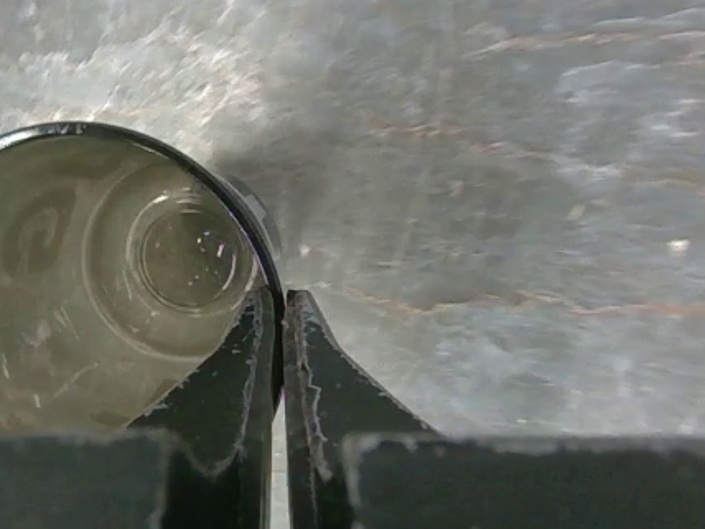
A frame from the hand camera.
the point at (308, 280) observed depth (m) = 0.261
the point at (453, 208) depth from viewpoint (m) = 0.247
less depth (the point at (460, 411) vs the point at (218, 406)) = point at (218, 406)
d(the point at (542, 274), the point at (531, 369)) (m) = 0.034
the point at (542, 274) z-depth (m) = 0.247
